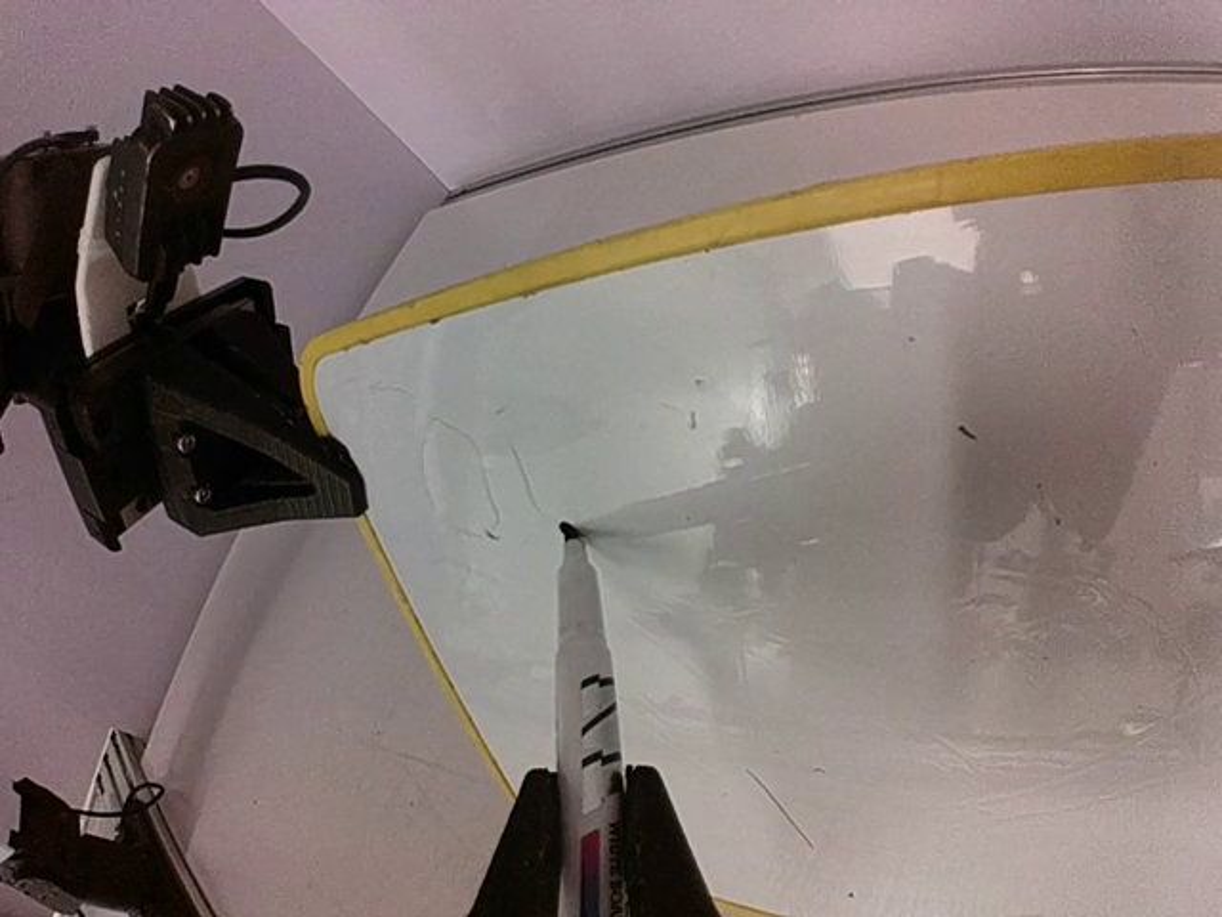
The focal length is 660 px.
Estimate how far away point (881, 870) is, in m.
0.14
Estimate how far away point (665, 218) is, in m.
0.46
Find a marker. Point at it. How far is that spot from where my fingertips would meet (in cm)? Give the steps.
Where the fingertips would meet: at (611, 788), depth: about 9.4 cm
Marker: at (577, 660), depth: about 11.3 cm
Forward = object depth - fingertip depth = 11.3 - 9.4 = 1.9 cm
Right of the fingertips: about -0.6 cm
Down from the fingertips: about -1.6 cm
Total distance = sqrt(forward^2 + right^2 + down^2) = sqrt(1.9^2 + (-0.6)^2 + (-1.6)^2) = 2.6 cm
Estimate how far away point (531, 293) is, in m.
0.12
